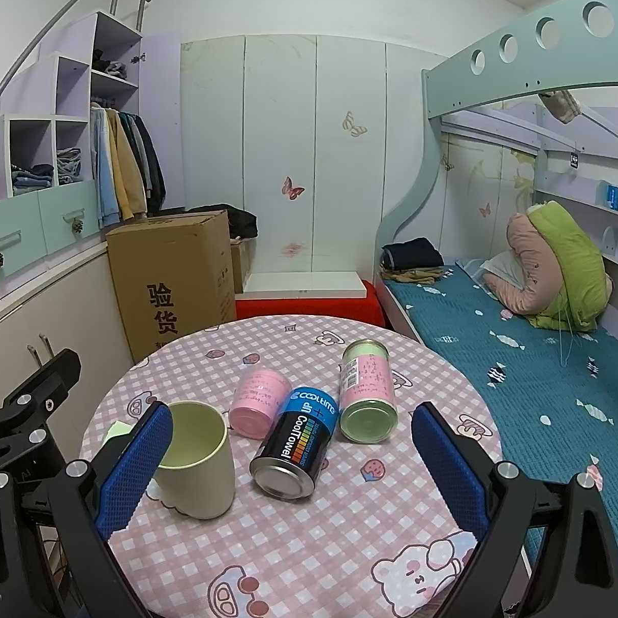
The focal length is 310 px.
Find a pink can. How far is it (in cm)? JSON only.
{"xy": [263, 391], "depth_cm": 35.8}
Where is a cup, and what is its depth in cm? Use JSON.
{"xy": [194, 475], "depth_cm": 21.1}
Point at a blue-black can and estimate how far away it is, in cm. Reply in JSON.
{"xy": [285, 466], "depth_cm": 25.7}
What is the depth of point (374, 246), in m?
1.808
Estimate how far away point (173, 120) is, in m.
1.397
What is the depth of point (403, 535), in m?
0.231
